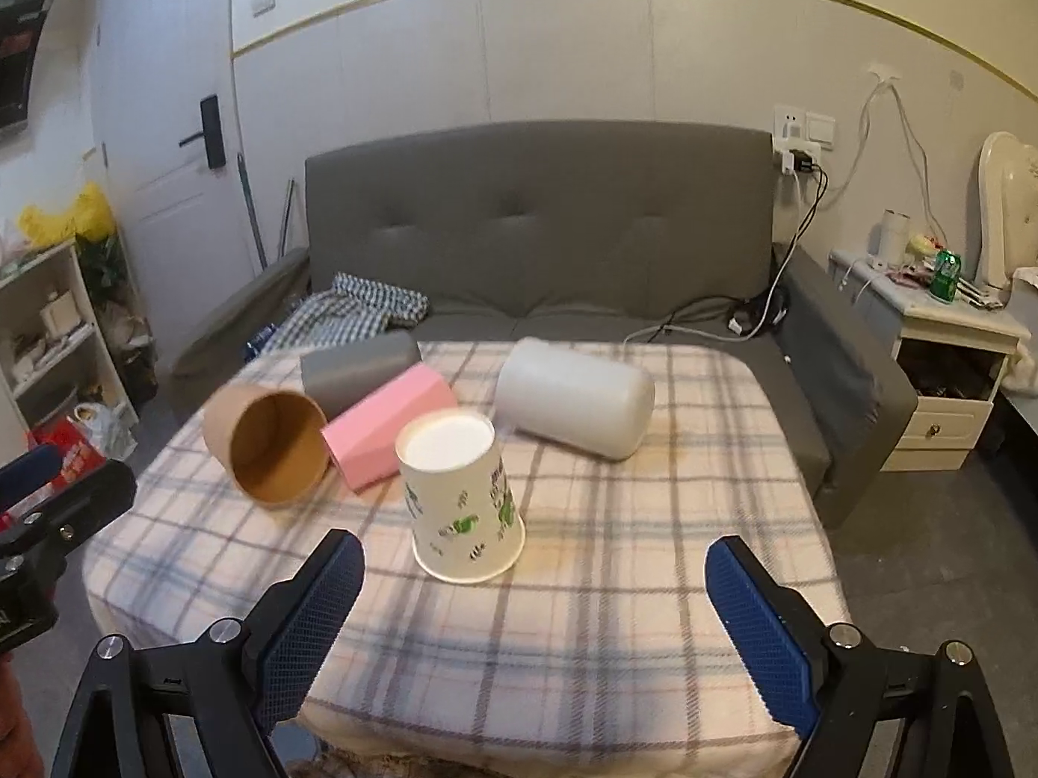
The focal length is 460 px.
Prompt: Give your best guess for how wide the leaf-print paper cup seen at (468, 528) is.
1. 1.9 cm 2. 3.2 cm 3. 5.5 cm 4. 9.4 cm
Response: 3. 5.5 cm

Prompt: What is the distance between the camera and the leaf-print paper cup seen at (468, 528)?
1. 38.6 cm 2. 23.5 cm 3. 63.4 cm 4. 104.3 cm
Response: 2. 23.5 cm

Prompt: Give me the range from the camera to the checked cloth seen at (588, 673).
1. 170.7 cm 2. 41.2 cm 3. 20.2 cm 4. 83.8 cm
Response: 3. 20.2 cm

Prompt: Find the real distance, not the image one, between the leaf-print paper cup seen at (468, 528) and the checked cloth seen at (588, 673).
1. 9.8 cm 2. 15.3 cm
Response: 1. 9.8 cm

